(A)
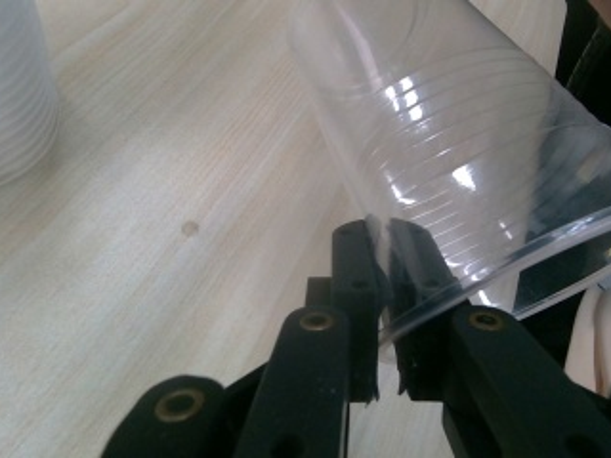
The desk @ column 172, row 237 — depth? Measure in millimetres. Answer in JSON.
{"result_mm": 159}
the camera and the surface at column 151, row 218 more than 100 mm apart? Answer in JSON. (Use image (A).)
{"result": true}
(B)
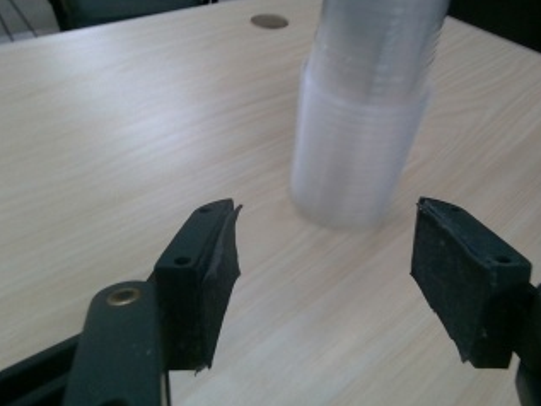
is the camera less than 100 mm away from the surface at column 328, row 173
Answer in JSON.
{"result": false}
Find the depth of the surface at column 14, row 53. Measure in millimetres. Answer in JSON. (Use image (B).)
{"result_mm": 382}
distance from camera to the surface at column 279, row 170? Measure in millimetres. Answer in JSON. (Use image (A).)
{"result_mm": 186}
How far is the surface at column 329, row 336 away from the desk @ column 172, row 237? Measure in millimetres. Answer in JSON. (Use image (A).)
{"result_mm": 107}
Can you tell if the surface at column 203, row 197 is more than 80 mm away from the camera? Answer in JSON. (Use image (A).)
{"result": true}
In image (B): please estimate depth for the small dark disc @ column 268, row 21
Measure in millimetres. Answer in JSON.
{"result_mm": 479}
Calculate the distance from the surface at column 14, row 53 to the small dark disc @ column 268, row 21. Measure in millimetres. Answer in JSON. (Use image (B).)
{"result_mm": 285}
